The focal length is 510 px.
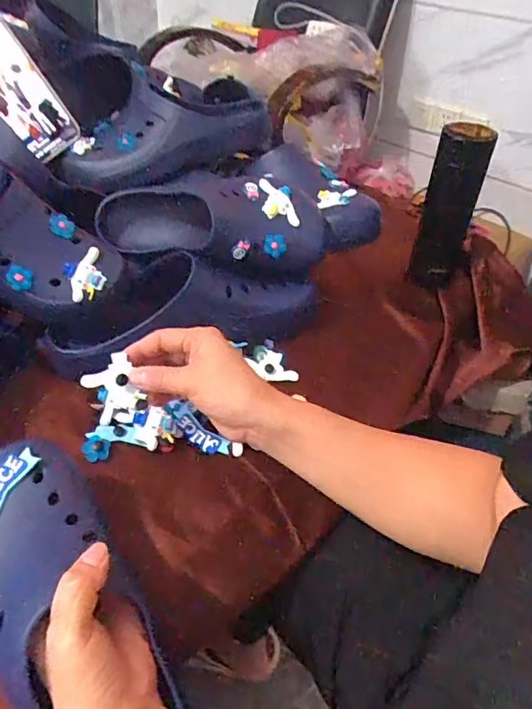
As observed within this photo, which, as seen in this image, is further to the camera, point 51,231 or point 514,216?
point 514,216

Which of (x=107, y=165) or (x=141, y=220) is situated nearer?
(x=141, y=220)

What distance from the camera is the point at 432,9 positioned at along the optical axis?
4.547ft

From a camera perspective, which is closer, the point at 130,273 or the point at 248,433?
the point at 248,433

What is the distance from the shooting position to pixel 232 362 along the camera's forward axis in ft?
1.369

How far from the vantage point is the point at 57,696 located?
0.942 ft

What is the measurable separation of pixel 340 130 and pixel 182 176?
1071 millimetres

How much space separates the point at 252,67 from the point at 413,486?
4.587 ft

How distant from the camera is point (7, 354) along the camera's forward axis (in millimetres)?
503

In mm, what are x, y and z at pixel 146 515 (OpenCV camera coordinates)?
(-103, 139, 435)

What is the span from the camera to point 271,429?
0.402 meters

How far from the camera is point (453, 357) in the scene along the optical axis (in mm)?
650

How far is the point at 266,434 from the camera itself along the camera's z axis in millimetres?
405

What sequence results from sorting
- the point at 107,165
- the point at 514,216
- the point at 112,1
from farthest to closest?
the point at 112,1 → the point at 514,216 → the point at 107,165

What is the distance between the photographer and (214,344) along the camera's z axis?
42.1 cm

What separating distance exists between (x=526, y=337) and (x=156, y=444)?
47.2 cm

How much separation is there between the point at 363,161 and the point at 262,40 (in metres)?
0.566

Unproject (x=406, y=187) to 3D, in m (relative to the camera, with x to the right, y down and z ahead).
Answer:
(0.426, -0.508, 1.536)

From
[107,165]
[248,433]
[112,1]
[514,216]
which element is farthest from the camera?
[112,1]

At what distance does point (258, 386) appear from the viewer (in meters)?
0.412

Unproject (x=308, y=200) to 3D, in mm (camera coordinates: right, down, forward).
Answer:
(50, -181, 595)

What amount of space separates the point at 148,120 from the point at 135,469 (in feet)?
1.570

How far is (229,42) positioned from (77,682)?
6.244ft
